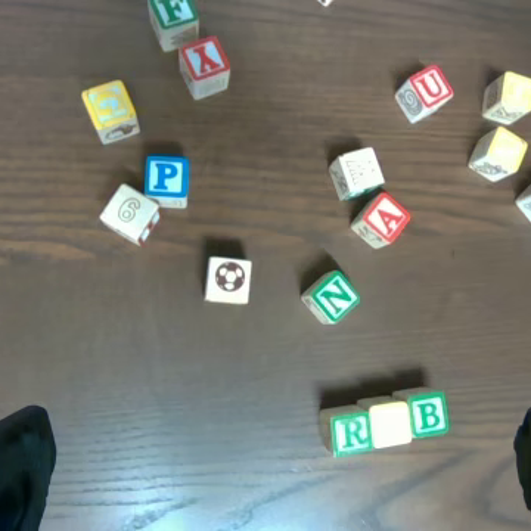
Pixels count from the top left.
State whether the red-lettered cube at pixel (384, 219) appears left or right of the gripper.
Answer: right
How far must I push the gripper forward so the fingertips line up with the red-lettered cube at pixel (384, 219)? No need to be exact.
Answer: 275 mm
how much do we shift the wrist sideways to center the fingers on the green-edged cube at pixel (331, 297)
No need to be exact.
Answer: right 37 mm
How far does the arm still need to advance before the fingertips are even with the green-edged cube at pixel (331, 297)? No need to be exact.
Answer: 236 mm
